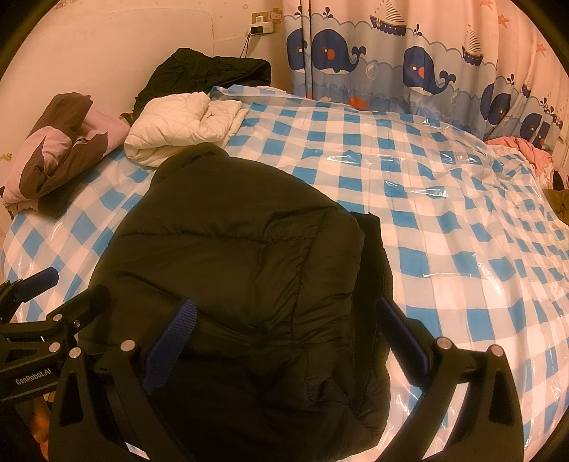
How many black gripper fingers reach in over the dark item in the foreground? Two
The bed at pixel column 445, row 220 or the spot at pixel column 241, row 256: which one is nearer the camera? The spot at pixel column 241, row 256 is closer to the camera.
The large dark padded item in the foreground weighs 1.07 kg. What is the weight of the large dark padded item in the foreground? The large dark padded item weighs 1.07 kg.
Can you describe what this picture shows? A two-fingered black gripper is held over a dark padded garment lying on a blue and white checked surface, with more bundled items behind it and a whale-patterned curtain at the back.
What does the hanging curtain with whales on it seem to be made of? Printed fabric
